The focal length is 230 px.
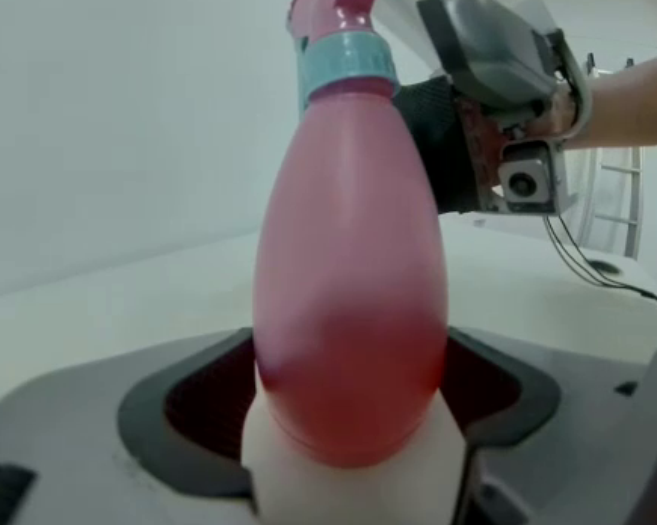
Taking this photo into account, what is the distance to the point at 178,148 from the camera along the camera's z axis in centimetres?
26.2

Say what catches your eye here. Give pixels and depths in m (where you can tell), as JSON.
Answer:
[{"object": "cable", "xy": [629, 285]}, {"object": "teal collar", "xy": [346, 71], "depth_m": 0.060}]

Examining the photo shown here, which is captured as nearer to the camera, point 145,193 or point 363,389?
point 363,389

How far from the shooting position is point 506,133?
0.101m

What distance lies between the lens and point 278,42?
0.280 m

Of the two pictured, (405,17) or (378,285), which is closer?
(378,285)

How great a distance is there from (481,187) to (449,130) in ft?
0.146

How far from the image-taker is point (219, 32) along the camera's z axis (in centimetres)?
21.6

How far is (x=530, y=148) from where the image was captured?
0.093 meters

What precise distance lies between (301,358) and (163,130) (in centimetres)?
33.2

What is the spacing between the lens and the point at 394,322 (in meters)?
0.072

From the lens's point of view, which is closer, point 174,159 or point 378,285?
point 378,285

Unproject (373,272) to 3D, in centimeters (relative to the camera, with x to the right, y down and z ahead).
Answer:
(1.4, 0.3, 6.8)

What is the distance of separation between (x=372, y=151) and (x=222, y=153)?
1.075ft

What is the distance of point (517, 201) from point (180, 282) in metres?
0.323

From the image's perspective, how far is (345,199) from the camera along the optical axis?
0.066 metres

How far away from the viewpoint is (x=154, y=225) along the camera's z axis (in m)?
0.281

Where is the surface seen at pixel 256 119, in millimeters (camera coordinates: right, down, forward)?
(-124, -227, 320)
